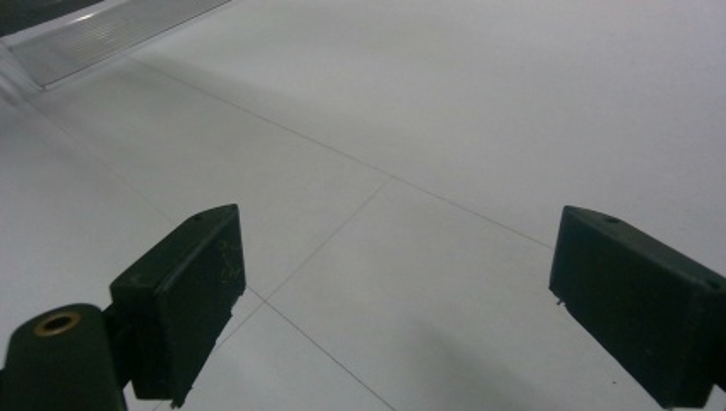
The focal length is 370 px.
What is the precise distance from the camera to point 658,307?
0.067m

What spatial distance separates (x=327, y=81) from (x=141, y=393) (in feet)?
0.824

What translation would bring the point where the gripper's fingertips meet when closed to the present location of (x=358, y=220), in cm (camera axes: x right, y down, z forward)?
(-1.1, 0.1, 7.3)

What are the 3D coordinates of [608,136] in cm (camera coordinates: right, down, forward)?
(13.6, -3.8, 20.4)

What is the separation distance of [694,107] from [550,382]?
0.634ft

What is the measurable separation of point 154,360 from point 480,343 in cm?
11.2

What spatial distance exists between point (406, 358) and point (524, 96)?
0.602ft

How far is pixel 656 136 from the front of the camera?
200 mm

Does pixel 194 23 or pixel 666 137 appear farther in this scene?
pixel 194 23

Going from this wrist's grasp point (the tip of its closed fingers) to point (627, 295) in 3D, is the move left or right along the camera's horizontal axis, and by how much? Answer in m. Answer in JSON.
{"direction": "right", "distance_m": 0.044}

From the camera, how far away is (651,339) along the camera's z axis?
6.9cm

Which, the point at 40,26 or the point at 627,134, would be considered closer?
the point at 627,134

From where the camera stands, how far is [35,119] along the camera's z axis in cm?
29.2

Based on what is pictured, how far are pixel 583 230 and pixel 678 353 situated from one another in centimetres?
2.9

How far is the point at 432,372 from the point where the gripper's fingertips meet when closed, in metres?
0.059

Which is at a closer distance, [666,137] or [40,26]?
[666,137]

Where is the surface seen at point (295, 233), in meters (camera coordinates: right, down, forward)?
(-0.033, 0.014, 0.184)

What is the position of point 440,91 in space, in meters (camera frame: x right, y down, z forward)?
(0.053, -0.077, 0.253)

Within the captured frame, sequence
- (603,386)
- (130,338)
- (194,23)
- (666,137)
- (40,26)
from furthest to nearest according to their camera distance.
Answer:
(40,26), (194,23), (666,137), (603,386), (130,338)

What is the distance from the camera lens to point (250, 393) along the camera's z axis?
135mm

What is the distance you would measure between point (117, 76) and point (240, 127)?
0.166 metres

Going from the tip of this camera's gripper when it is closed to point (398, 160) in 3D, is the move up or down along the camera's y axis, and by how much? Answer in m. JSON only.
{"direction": "up", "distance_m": 0.032}

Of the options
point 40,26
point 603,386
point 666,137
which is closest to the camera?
point 603,386

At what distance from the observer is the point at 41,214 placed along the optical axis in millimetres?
215

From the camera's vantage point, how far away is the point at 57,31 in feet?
1.356

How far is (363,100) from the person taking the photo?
257mm

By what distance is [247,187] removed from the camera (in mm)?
211
